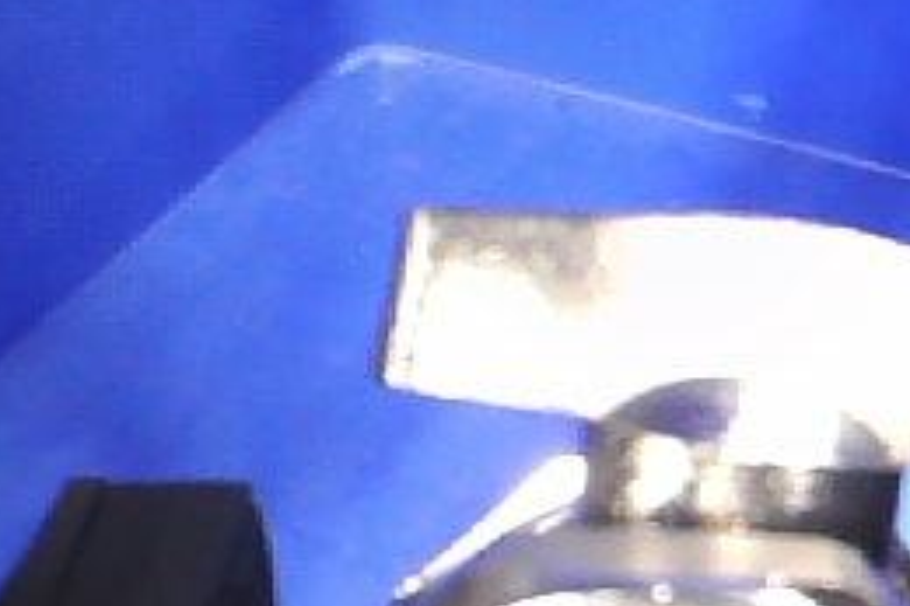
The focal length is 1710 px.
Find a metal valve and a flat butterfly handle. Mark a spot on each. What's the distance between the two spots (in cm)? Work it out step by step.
Metal valve: pixel (715, 572), depth ≈ 9.7 cm
Flat butterfly handle: pixel (757, 345), depth ≈ 10.9 cm
Offset across the image ≈ 1.2 cm
Depth offset = 10.9 − 9.7 = 1.2 cm
Distance = √(offset across the image² + depth offset²) = √(1.2² + 1.2²) = 1.7 cm
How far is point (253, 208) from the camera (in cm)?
41.6
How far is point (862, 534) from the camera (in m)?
0.105
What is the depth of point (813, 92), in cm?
42.2
